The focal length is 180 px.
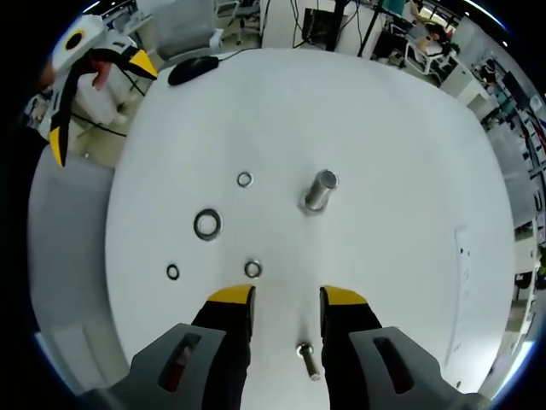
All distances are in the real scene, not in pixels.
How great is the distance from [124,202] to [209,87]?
23.3cm

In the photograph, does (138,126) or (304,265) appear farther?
(138,126)

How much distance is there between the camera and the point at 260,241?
7.36 inches

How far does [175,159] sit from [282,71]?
24.3cm

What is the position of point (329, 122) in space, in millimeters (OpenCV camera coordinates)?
(72, -124, 232)

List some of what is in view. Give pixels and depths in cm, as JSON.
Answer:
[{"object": "large bolt", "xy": [319, 190], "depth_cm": 14.6}, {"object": "small bolt", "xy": [306, 360], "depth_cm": 15.0}]

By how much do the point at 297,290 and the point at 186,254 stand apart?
0.127 m

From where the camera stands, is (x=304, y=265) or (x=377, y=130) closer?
(x=304, y=265)

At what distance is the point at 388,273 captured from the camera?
0.594ft

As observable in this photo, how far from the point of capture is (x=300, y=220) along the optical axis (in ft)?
0.637

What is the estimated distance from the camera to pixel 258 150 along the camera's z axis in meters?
0.215

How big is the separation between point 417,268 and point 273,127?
0.901 ft

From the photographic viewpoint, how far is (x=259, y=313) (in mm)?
167

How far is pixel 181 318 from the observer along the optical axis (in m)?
0.159

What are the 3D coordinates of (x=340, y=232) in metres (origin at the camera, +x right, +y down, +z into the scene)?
(0.068, 0.027, 0.192)

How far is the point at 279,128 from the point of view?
0.225 m

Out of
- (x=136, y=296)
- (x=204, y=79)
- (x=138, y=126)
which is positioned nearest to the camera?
(x=136, y=296)

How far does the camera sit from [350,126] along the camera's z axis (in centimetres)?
23.3
